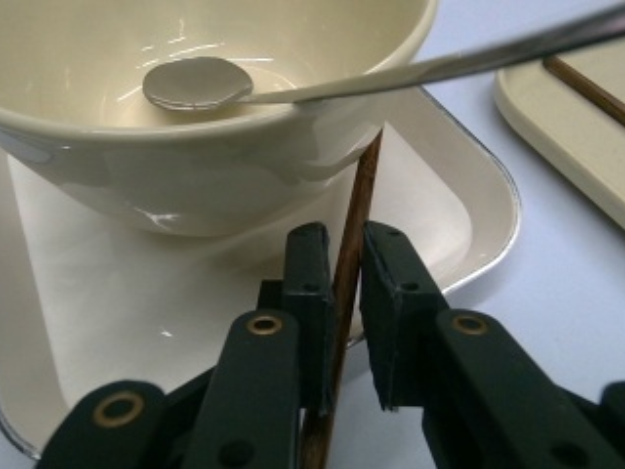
**is the camera less than 0.1 meters away from point 413,270
True or false?**
true

**Need depth of point 45,112 from the camera. (in m) Just the number.**
0.120

**Range to point 291,178? (in m) Just the number.**
0.092

**point 8,311 further than 0.07 meters from cam
True or false?**
true

